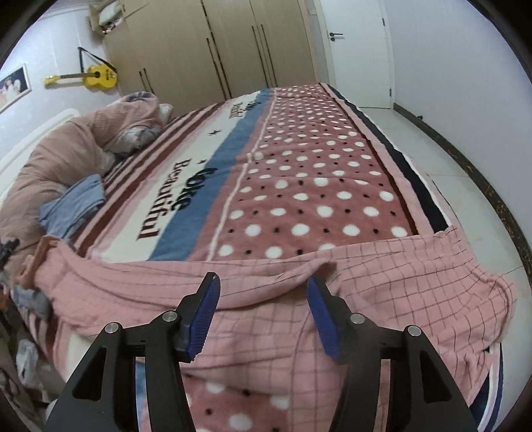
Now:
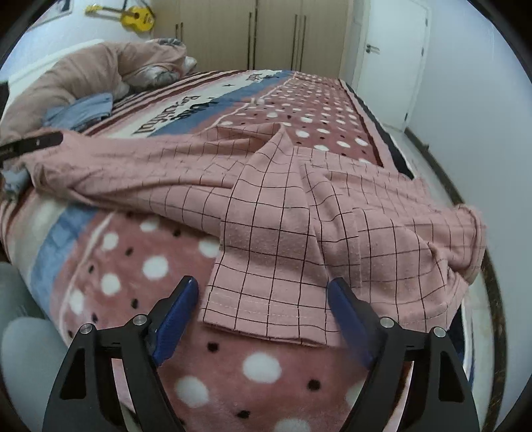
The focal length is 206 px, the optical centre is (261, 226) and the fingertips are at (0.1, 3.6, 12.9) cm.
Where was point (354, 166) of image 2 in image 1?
[392, 256]
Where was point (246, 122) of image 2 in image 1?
[259, 211]
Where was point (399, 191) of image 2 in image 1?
[439, 270]
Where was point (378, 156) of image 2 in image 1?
[407, 210]
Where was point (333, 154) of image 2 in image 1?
[368, 245]
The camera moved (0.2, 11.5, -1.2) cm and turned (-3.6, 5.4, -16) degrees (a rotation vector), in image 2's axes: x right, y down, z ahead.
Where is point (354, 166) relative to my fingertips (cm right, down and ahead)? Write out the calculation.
Match in image 1: (392, 256)
Lens distortion: too large to triangulate
Depth by eye ~ 19.7 cm
Right of the camera ~ 10.0 cm
Down from the camera ~ -6.4 cm
From the fingertips = (right, down, depth) - fingertips = (10.0, -6.4, 19.7) - (0.1, 3.6, 12.9) = (9.9, -10.0, 6.8) cm
Between the fingers? no
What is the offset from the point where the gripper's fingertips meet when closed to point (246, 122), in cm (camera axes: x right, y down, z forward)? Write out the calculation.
Match in image 1: (259, 211)
Lens distortion: too large to triangulate
Depth by eye ~ 28.7 cm
Right of the camera ~ -2.2 cm
Down from the camera ~ -16.0 cm
From the fingertips = (right, down, depth) - fingertips = (-2.2, -16.0, 28.7) - (0.1, 3.6, 12.9) = (-2.3, -19.6, 15.8) cm
Between the fingers? no
